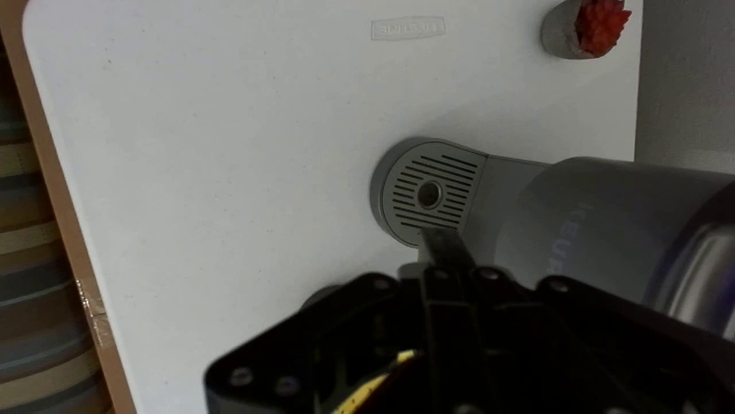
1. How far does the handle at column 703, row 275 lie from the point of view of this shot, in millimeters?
approx. 152 millimeters
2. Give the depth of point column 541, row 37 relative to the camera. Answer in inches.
approx. 17.9 inches
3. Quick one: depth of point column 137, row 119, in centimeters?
approx. 33.4 centimeters
